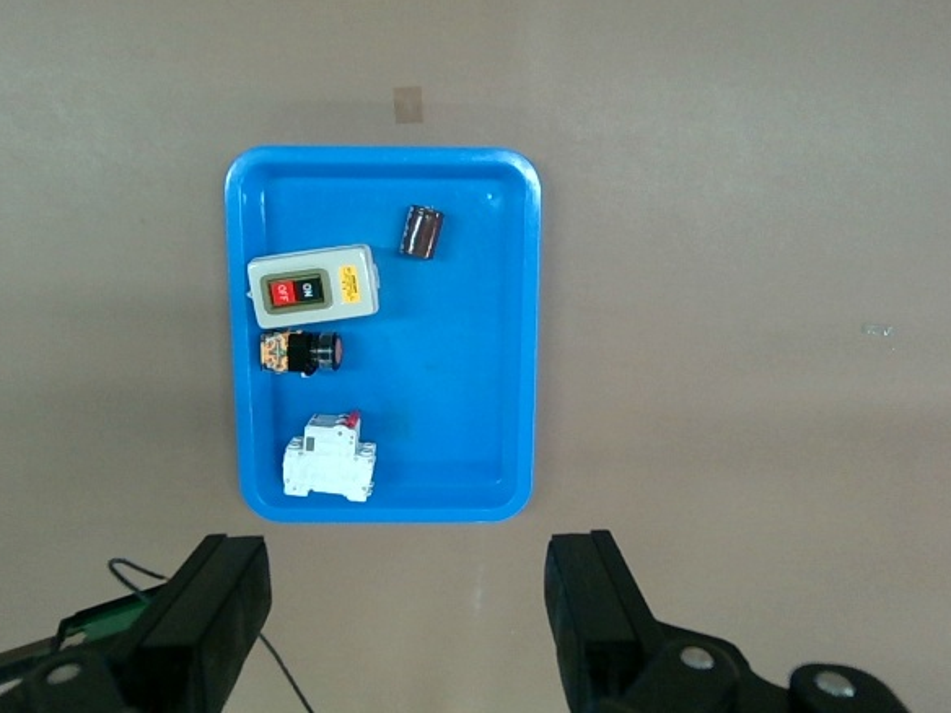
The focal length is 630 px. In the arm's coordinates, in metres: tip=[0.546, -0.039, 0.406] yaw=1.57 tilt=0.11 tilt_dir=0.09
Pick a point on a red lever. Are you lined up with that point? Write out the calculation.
Red lever: pixel (354, 420)
Where the gripper would land: (431, 309)
Offset right in the picture ≈ -0.072 m
Offset up in the picture ≈ -0.097 m
Picture right, in the arm's axes = (cos(yaw), sin(yaw)) = (cos(1.57), sin(1.57)) = (0.001, 1.000)
Picture up, in the arm's axes = (-sin(yaw), cos(yaw)) = (-1.000, 0.001)
Move = offset right × picture right + offset up × picture up = -0.072 × (0.001, 1.000) + (-0.097) × (-1.000, 0.001) = (0.097, -0.072) m
New position = tip + move = (0.546, -0.039) + (0.097, -0.072) = (0.643, -0.111) m
Length of the move = √(0.097² + (-0.072)²) = 0.121 m
Lined up (within 0.02 m)? 0.121 ≥ 0.02, so no
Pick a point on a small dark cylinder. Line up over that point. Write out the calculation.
Small dark cylinder: pixel (424, 231)
Where the gripper would land: (431, 309)
Offset right in the picture ≈ -0.004 m
Offset up in the picture ≈ 0.070 m
Picture right, in the arm's axes = (cos(yaw), sin(yaw)) = (cos(1.57), sin(1.57)) = (0.001, 1.000)
Picture up, in the arm's axes = (-sin(yaw), cos(yaw)) = (-1.000, 0.001)
Move = offset right × picture right + offset up × picture up = -0.004 × (0.001, 1.000) + 0.070 × (-1.000, 0.001) = (-0.070, -0.004) m
New position = tip + move = (0.546, -0.039) + (-0.070, -0.004) = (0.476, -0.043) m
Length of the move = √((-0.070)² + (-0.004)²) = 0.070 m
Lined up before the move (within 0.02 m)? 0.070 ≥ 0.02, so no
